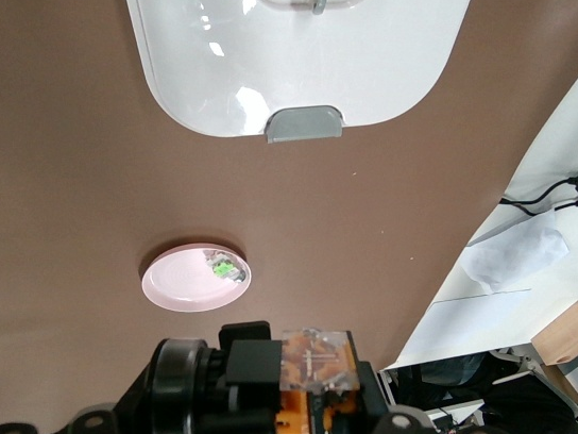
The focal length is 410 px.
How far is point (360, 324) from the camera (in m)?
0.981
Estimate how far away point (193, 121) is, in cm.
31.6
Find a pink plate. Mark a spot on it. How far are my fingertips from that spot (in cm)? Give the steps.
Where the fingertips would meet: pixel (259, 393), depth ≈ 16.4 cm
Pink plate: pixel (192, 278), depth ≈ 68.7 cm
Ahead = object depth − fingertip depth = 68.7 − 16.4 = 52.3 cm
Right of the fingertips ≈ -14.3 cm
Down from the fingertips ≈ 0.5 cm
Total distance = √(ahead² + right² + down²) = √(52.3² + (-14.3)² + 0.5²) = 54.2 cm
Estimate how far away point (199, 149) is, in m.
0.512
